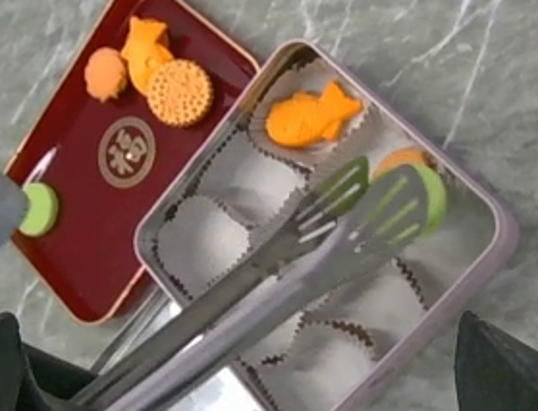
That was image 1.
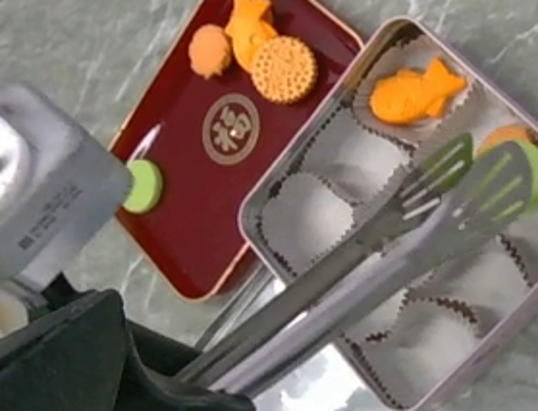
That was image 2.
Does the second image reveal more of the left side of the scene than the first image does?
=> yes
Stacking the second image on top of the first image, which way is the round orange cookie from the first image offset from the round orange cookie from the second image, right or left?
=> left
